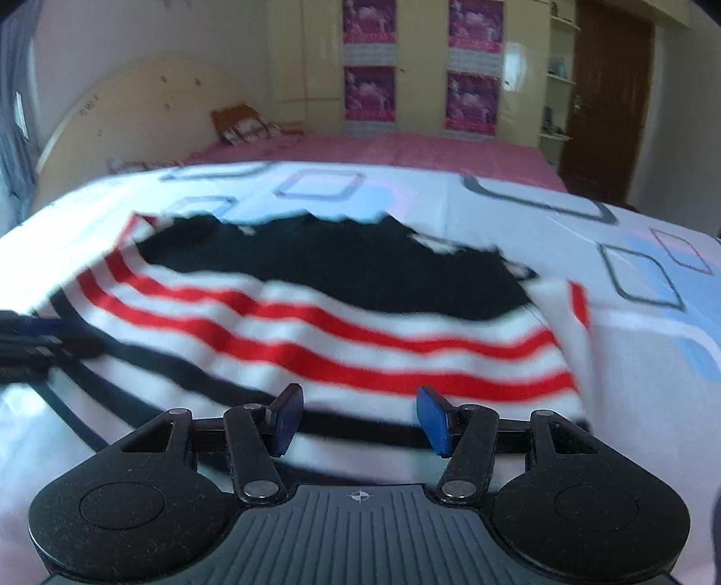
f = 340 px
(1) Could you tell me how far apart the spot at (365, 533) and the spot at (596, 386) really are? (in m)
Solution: The real-world distance between the spot at (365, 533) and the spot at (596, 386) is approximately 0.21 m.
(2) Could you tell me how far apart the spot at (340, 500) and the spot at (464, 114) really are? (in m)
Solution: The real-world distance between the spot at (340, 500) and the spot at (464, 114) is approximately 2.57 m.
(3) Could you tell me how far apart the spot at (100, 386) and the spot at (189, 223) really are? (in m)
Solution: The real-world distance between the spot at (100, 386) and the spot at (189, 223) is approximately 0.21 m.
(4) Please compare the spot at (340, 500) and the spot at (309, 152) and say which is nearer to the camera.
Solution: Of the spot at (340, 500) and the spot at (309, 152), the lower depth value goes to the spot at (340, 500).
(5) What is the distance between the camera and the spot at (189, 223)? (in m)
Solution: The estimated depth of the spot at (189, 223) from the camera is 0.32 m.
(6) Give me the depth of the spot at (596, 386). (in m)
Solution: The range from the camera to the spot at (596, 386) is 0.18 m.
